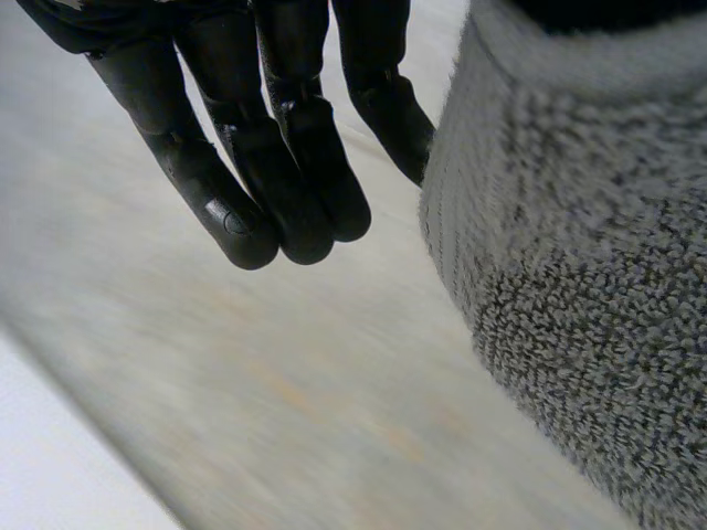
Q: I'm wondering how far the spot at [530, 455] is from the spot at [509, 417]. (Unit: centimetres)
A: ~4.4 centimetres
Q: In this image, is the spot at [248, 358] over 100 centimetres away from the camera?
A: No
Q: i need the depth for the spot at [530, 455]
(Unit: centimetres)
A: ~47.9 centimetres
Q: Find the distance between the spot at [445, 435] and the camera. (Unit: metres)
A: ~0.508 metres
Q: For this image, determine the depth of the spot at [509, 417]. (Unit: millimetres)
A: ~498 millimetres
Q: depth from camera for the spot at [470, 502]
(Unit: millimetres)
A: ~484 millimetres
